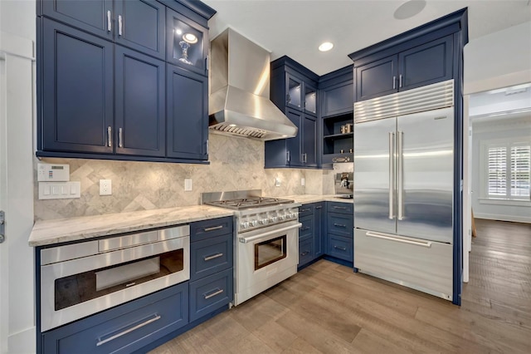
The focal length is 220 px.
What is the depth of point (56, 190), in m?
1.733
